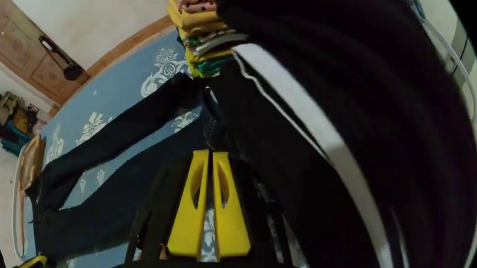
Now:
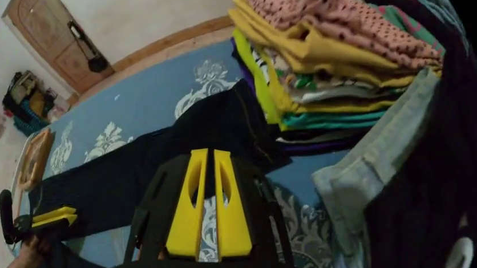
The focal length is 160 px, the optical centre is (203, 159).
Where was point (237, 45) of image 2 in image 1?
[179, 32]
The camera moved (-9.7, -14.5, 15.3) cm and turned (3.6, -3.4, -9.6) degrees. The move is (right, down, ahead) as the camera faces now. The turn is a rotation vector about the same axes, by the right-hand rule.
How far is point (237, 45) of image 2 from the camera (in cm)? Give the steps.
Same point in image 1: (179, 32)
Lens distortion: too large to triangulate
Depth by eye ≈ 47.3 cm
